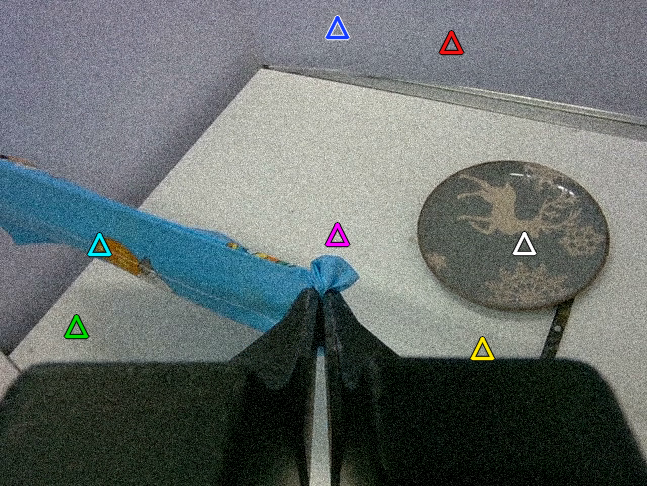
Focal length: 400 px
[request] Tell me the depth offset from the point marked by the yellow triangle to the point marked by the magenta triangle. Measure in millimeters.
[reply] 132 mm
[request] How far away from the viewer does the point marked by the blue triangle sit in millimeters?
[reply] 688 mm
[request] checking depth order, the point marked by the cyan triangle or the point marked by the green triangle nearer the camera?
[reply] the point marked by the cyan triangle
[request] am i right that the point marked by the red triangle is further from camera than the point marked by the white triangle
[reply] yes
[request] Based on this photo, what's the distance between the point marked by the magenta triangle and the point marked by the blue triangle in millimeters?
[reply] 380 mm
